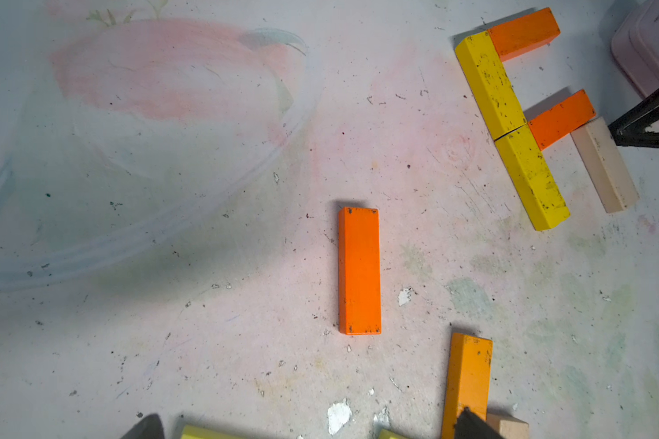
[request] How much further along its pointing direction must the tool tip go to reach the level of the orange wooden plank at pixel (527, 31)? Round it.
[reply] 28 cm
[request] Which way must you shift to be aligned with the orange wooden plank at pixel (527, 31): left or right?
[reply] right
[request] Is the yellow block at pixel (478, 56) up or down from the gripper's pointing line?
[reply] up
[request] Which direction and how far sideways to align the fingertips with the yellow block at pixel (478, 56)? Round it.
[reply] right by 15 cm
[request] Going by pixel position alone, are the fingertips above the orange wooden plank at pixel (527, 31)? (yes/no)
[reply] no
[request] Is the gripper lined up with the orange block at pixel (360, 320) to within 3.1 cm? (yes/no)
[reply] no
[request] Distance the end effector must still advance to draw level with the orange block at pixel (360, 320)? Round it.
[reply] 11 cm
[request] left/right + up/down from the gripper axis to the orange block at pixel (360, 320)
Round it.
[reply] right by 4 cm, then down by 5 cm
